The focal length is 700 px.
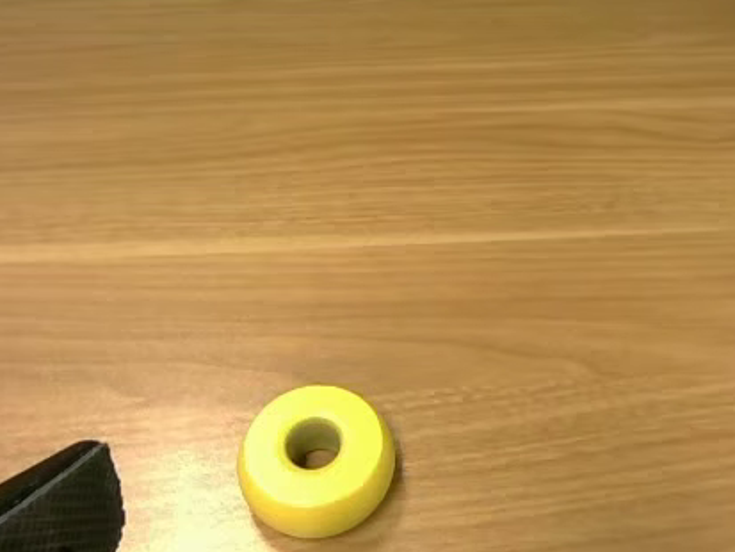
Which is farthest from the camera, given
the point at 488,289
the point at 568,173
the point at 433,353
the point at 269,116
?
the point at 269,116

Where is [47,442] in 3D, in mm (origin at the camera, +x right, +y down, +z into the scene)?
(-107, 56, 248)

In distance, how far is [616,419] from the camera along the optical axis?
0.797 feet

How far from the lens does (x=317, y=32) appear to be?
45.8 centimetres

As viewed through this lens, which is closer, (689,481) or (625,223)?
(689,481)

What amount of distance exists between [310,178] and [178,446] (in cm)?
15.1

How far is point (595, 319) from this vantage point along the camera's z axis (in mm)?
277

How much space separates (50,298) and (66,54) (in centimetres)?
21.4

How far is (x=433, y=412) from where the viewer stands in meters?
0.249

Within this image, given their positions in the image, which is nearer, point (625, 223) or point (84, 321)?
point (84, 321)

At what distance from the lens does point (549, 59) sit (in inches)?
16.88

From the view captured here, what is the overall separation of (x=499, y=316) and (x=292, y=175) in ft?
0.432

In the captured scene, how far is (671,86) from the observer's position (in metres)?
0.403

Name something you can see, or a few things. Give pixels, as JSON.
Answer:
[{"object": "yellow ring", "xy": [317, 462]}]

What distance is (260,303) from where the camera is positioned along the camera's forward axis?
0.949 ft

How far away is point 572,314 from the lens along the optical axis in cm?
27.9

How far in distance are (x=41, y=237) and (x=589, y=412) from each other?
0.245 meters

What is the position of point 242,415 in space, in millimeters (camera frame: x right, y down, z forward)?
(-43, 49, 252)
